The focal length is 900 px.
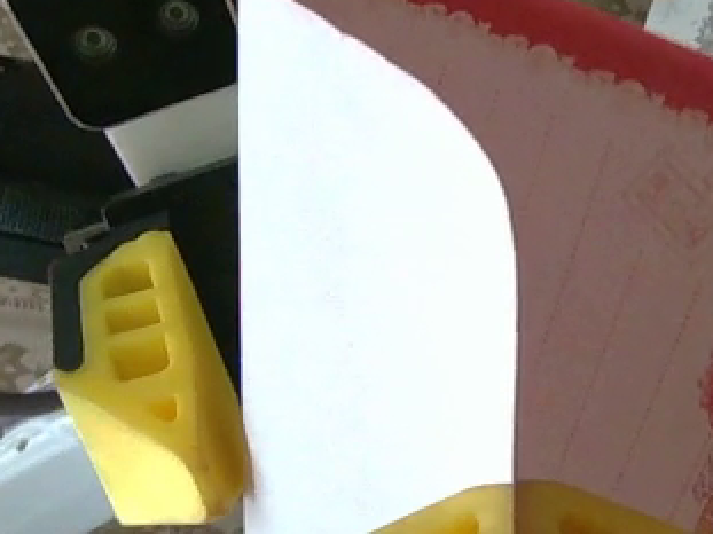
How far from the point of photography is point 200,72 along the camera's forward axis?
21.6 cm

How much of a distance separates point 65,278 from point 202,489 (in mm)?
65

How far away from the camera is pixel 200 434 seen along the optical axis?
0.531ft

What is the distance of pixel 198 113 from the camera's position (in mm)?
223

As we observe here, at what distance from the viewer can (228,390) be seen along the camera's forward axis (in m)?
0.18

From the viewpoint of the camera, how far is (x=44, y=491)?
0.37 meters

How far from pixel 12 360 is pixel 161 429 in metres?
0.68

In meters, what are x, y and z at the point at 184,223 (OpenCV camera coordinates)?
(-0.040, -0.011, 0.224)

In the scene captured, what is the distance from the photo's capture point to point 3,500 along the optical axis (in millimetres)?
377

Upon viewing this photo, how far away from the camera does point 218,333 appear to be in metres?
0.23

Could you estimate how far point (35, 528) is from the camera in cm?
38.7

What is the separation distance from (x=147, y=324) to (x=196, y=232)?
0.04 metres

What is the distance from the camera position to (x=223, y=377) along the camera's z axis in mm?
182

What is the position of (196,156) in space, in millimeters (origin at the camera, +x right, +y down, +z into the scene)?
(-39, -28, 231)

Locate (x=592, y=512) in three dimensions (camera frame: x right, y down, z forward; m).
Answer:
(0.022, 0.022, 0.082)
